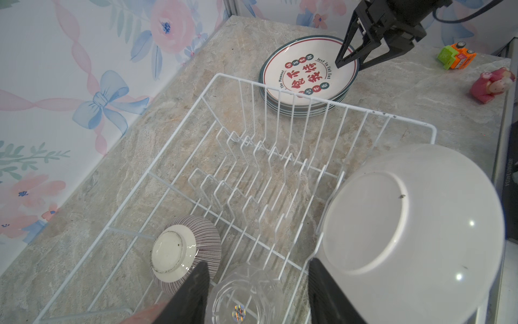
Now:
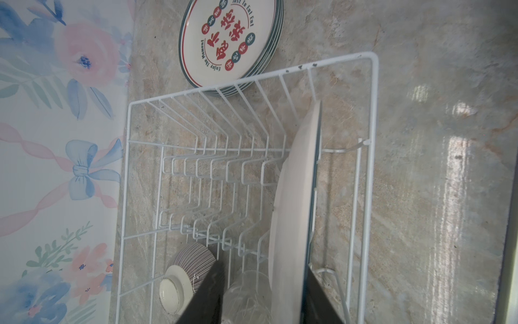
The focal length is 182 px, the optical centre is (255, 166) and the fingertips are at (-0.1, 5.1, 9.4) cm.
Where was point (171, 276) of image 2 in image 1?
[177, 232]
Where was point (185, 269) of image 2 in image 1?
[193, 233]
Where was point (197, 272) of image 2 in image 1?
[204, 241]
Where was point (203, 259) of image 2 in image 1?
[210, 234]
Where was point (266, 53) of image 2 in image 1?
[335, 100]
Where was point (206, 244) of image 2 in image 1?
[214, 223]
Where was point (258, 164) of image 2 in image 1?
[291, 176]
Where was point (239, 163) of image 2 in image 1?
[273, 167]
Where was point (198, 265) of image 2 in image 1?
[205, 235]
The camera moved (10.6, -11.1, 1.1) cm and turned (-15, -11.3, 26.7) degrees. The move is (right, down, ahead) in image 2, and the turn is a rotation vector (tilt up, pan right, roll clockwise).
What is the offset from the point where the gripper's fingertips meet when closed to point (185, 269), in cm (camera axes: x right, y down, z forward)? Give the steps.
Same point in image 1: (193, 233)
Lens distortion: small
Corrected for the turn = (193, 233) rotated by (15, 11.3, -26.7) degrees = (255, 193)
Parallax in y = 193 - 269 = -76 px
Pixels from centre = 193 - 166 = 27 px
Depth = (focal length * move down - pixels from centre * move ahead) / parallax = (182 * (-11.1) - 27 * 1.1) / (-76) = (-2020.2 - 29.7) / (-76) = -2049.9 / (-76) = 27.0 cm
Right of the camera: about -10.3 cm
Down from the camera: about 14.3 cm
From the fingertips = (right, down, depth) - fingertips = (-10.3, 14.3, 27.0) - (-0.1, 5.1, 9.4) = (-10.2, 9.2, 17.6) cm
Between the fingers? no
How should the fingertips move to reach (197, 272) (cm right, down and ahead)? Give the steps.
Same point in image 1: (204, 241)
Lens distortion: small
Corrected for the turn = (204, 241) rotated by (15, 11.3, -26.7) degrees = (267, 196)
Parallax in y = 196 - 272 = -76 px
Pixels from centre = 196 - 166 = 30 px
Depth = (focal length * move down - pixels from centre * move ahead) / parallax = (182 * (-11.1) - 30 * 1.1) / (-76) = (-2020.2 - 33) / (-76) = -2053.2 / (-76) = 27.0 cm
Right of the camera: about -8.5 cm
Down from the camera: about 14.8 cm
From the fingertips = (right, down, depth) - fingertips = (-8.5, 14.8, 27.0) - (-0.1, 5.1, 9.4) = (-8.4, 9.7, 17.6) cm
Between the fingers? no
